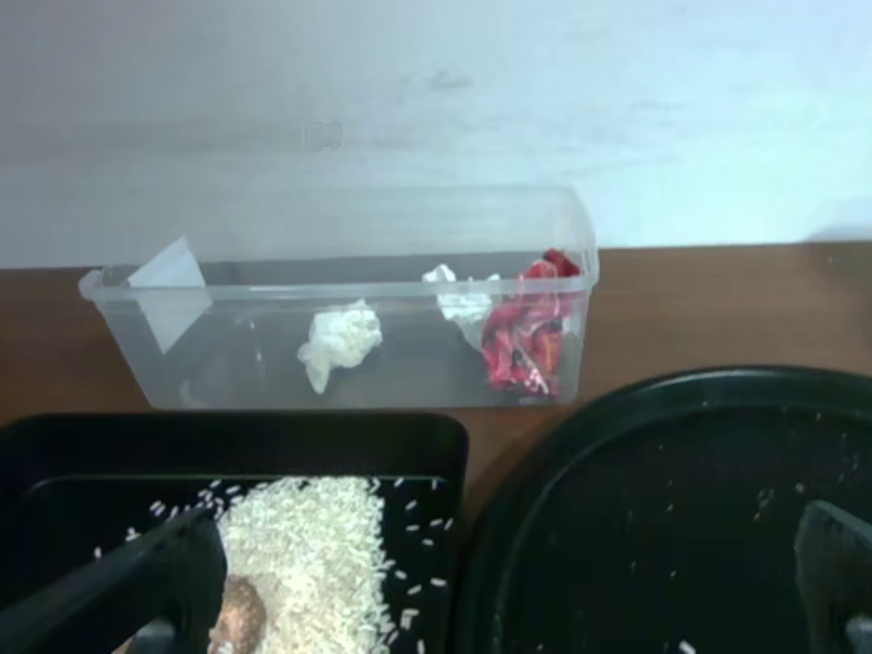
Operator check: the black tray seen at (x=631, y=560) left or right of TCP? Right.
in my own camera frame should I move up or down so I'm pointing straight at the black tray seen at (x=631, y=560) Down.
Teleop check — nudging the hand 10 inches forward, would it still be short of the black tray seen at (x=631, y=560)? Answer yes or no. No.
